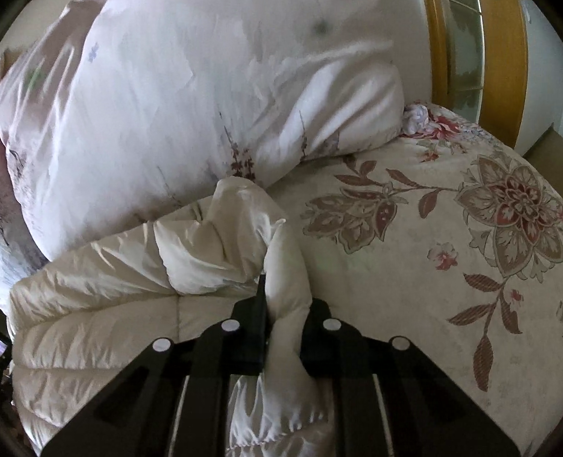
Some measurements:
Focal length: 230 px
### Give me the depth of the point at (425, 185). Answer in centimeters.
17.3 cm.

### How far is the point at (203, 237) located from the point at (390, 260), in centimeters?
12.1 cm.

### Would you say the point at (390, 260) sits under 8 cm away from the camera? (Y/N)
N.

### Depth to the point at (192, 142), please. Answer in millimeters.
145 mm.

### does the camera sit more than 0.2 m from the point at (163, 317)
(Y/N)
N.

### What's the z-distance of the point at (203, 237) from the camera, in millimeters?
121 mm.

